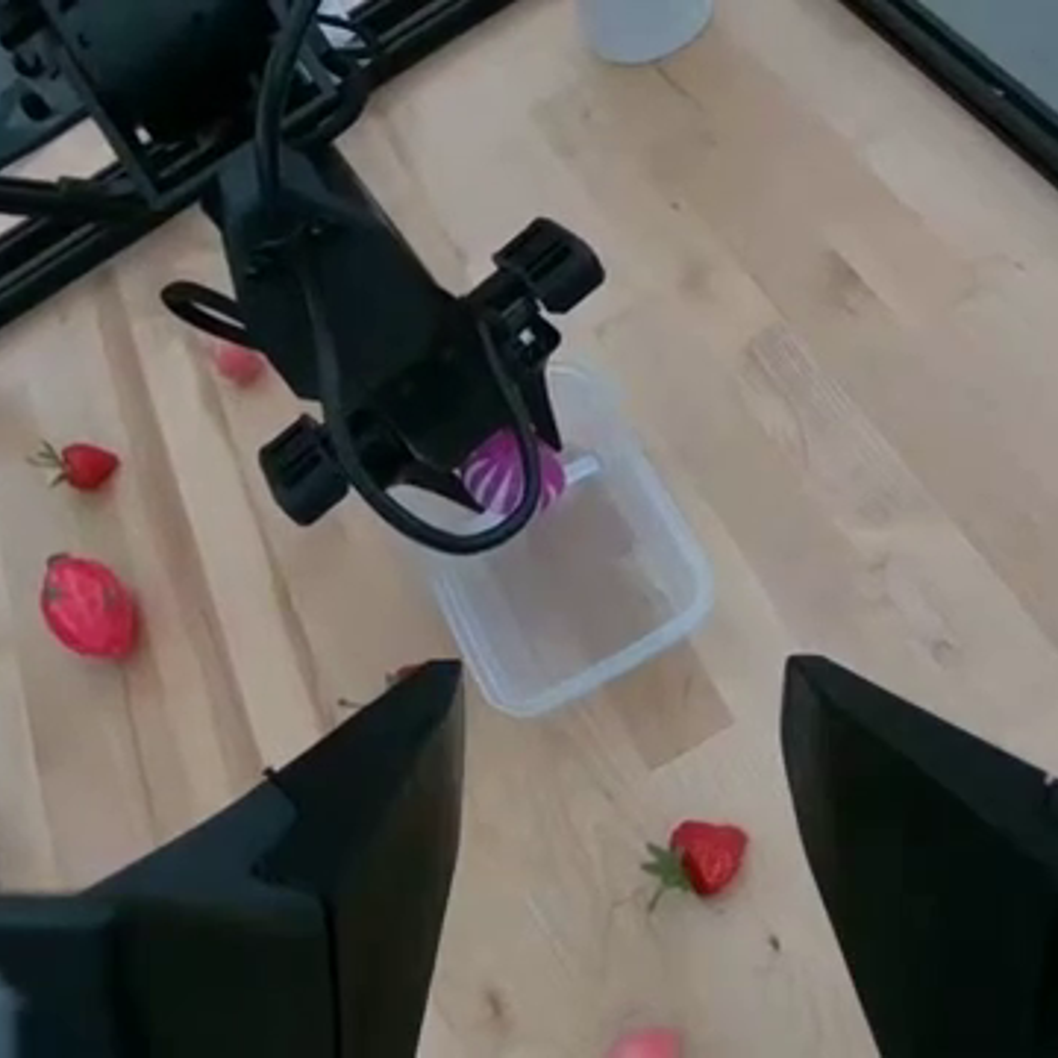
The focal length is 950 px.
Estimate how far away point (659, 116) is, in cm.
62.8
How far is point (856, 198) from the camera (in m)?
0.554
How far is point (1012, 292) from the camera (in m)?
0.500
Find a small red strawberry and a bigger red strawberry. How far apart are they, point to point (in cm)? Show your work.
Small red strawberry: pixel (697, 865), depth: about 41.1 cm
Bigger red strawberry: pixel (92, 615), depth: about 56.1 cm
Difference in the image plane: about 34.7 cm
Depth difference = 56.1 - 41.1 = 15.0 cm
Distance = sqrt(difference in the image plane^2 + depth difference^2) = sqrt(34.7^2 + 15.0^2) = 37.8 cm
